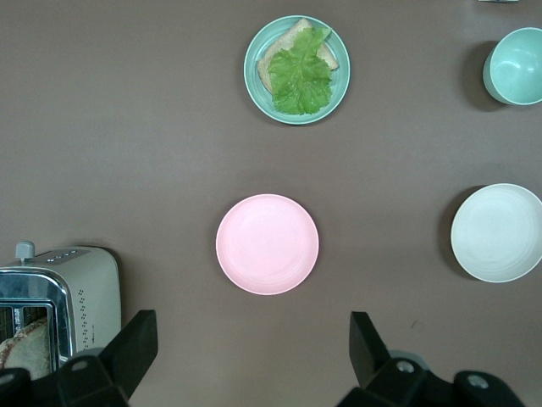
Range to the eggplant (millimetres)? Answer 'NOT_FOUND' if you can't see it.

NOT_FOUND

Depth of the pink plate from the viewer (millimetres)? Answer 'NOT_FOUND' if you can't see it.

Approx. 655 millimetres

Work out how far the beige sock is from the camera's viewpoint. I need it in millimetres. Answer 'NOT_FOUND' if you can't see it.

NOT_FOUND

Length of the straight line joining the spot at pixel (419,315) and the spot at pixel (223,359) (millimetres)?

Approx. 417 millimetres

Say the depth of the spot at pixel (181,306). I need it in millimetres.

Approx. 668 millimetres

